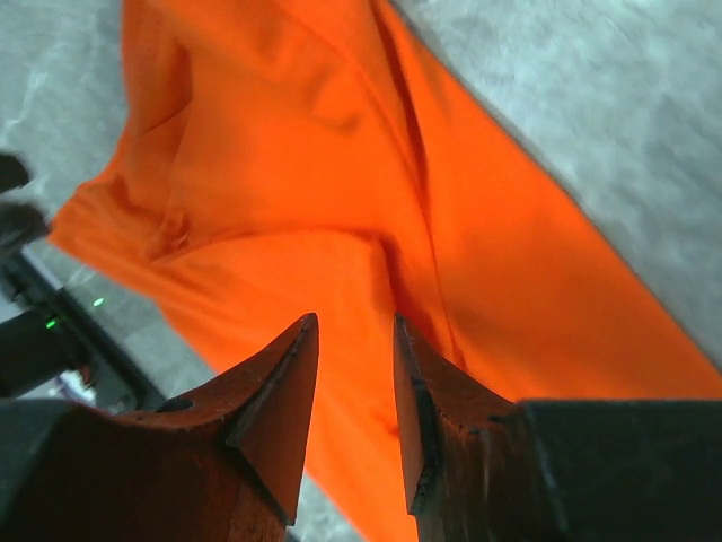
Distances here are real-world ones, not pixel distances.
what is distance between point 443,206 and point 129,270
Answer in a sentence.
Point 129,270 lies at a distance from point 443,206 of about 204 millimetres.

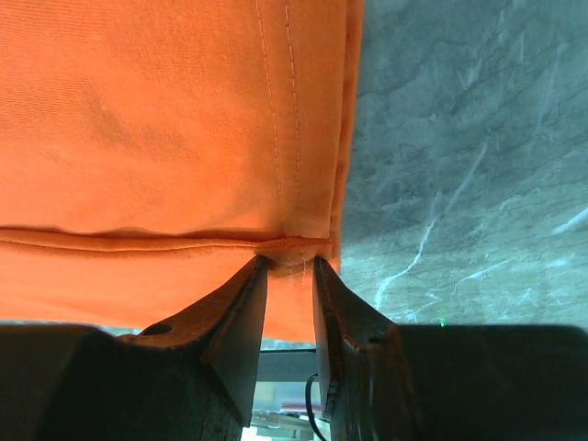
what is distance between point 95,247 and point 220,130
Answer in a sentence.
Point 220,130 lies at a distance from point 95,247 of about 95 millimetres.

